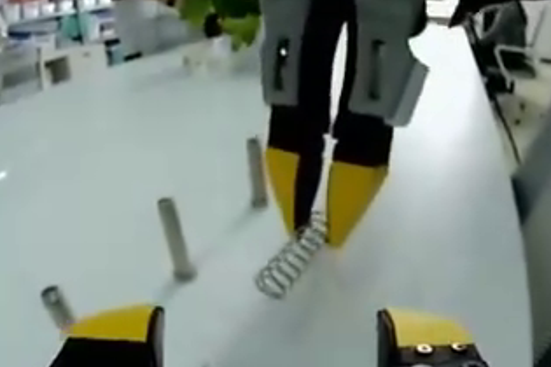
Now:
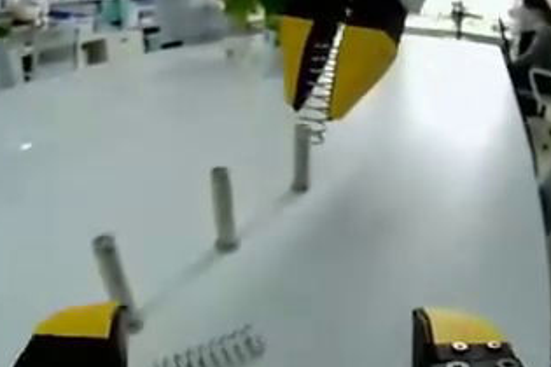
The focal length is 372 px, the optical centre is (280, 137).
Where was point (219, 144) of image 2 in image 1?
[180, 160]
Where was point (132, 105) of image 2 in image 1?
[90, 126]
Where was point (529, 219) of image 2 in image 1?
[501, 211]
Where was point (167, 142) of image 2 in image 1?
[124, 164]
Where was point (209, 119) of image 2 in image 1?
[166, 135]
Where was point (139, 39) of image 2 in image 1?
[101, 52]
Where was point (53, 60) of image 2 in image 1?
[17, 82]
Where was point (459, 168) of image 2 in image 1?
[426, 162]
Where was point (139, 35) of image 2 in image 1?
[101, 49]
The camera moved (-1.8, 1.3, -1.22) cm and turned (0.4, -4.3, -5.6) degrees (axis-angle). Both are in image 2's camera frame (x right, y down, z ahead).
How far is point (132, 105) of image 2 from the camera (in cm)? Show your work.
Match in image 1: (90, 126)
Lens distortion: too large to triangulate
Depth by eye ≈ 62.0 cm
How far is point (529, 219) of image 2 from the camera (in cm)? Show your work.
Match in image 1: (501, 211)
Lens distortion: too large to triangulate
Depth by eye ≈ 26.1 cm
